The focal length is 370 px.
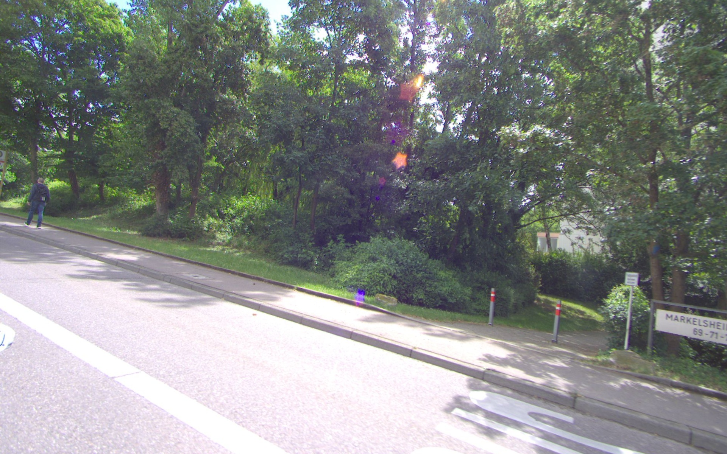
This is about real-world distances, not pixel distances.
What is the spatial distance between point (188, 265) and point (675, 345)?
11.3 metres

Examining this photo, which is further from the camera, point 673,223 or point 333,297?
point 333,297

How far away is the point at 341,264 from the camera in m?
13.2

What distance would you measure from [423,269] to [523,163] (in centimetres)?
438

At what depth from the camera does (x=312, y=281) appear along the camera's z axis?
36.7 ft

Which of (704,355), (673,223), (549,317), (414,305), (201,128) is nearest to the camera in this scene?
(673,223)

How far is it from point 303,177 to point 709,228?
44.4 ft

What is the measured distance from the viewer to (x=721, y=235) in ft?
17.2

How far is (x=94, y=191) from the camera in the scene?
29.5 m

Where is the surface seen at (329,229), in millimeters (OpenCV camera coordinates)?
(-1538, -319, 16318)

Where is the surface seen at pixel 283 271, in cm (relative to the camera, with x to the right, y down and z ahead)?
(-268, 110, 1232)

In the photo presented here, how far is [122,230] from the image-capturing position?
1865 cm

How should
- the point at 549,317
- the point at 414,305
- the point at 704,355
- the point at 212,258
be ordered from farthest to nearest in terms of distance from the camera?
the point at 549,317, the point at 212,258, the point at 414,305, the point at 704,355

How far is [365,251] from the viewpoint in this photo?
467 inches

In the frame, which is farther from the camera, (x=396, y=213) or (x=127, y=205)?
(x=127, y=205)

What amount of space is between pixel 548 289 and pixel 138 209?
27.4m

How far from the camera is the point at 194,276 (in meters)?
8.83

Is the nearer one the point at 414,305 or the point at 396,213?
the point at 414,305

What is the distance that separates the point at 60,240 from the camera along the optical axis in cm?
1198

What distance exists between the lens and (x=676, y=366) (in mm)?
6013

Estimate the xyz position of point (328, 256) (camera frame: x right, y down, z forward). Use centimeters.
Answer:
(-150, 77, 1538)

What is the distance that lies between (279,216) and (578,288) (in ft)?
61.9

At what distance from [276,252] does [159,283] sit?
25.9 ft
